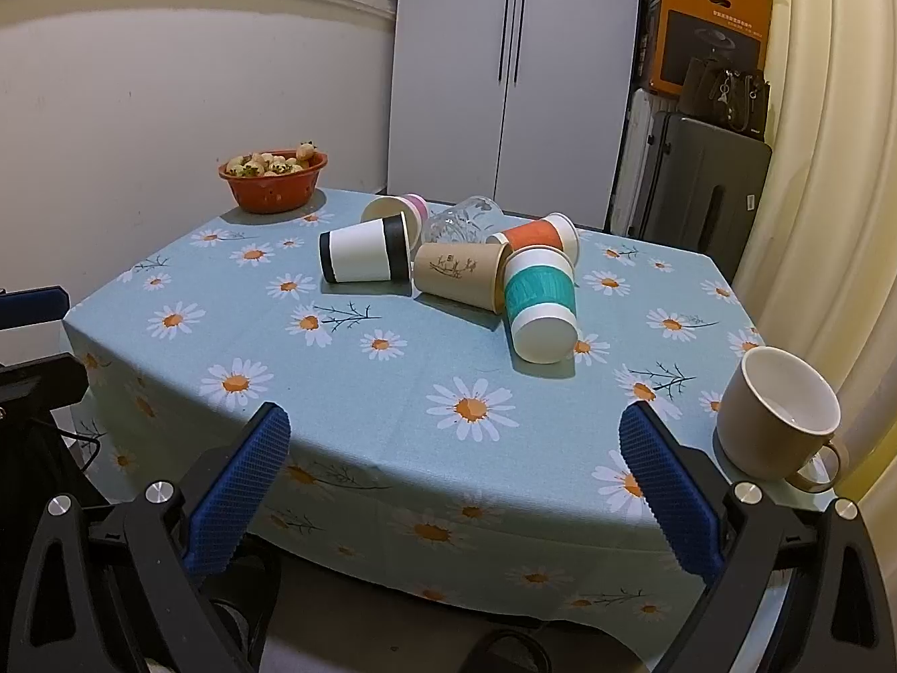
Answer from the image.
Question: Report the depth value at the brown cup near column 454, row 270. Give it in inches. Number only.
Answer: 15.1

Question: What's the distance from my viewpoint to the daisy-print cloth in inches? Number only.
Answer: 9.7

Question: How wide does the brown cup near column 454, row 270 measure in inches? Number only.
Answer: 2.2

